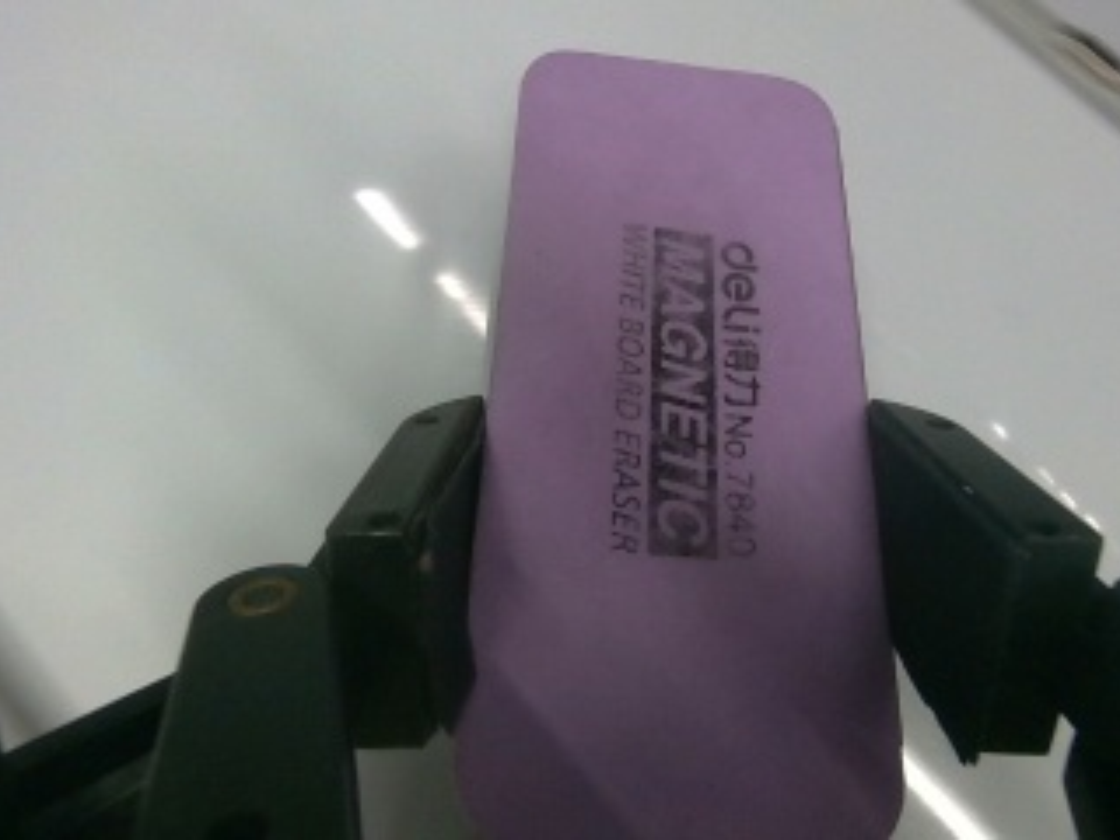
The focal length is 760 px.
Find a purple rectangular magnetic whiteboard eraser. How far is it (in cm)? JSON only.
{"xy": [684, 705], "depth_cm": 7.7}
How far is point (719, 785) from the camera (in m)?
0.07
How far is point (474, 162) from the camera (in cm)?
13.9
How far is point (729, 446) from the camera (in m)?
0.09
